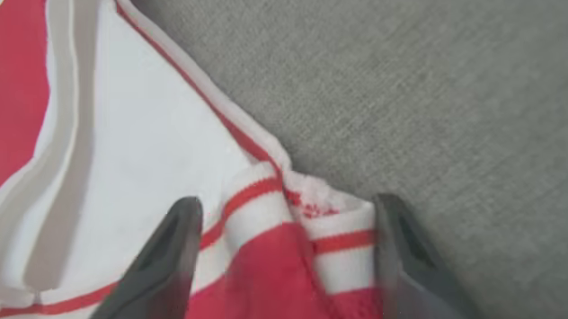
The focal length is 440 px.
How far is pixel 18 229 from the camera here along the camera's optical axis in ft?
0.460

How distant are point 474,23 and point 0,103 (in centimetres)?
20.3

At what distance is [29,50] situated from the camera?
0.186 m

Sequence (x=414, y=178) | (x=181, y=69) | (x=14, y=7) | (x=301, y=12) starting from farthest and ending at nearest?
(x=14, y=7), (x=181, y=69), (x=301, y=12), (x=414, y=178)

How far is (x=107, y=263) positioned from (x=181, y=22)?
0.078 meters

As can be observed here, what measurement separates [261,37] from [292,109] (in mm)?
23

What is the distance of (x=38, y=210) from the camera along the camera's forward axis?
0.461ft

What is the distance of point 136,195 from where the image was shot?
0.438ft

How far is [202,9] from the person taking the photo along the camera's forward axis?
0.438ft

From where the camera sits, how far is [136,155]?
0.135m

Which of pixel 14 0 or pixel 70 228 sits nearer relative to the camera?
pixel 70 228

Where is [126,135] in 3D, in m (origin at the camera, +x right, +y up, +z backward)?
(-0.049, 0.008, -0.138)

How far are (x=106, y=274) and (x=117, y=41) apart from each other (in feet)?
0.241

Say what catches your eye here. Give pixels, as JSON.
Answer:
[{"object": "garment", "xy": [3, 171]}]

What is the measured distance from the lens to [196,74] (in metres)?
0.129

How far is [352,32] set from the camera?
0.103 meters

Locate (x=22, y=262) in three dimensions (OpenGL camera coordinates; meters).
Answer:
(-0.083, -0.033, -0.139)

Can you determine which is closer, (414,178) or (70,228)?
(414,178)
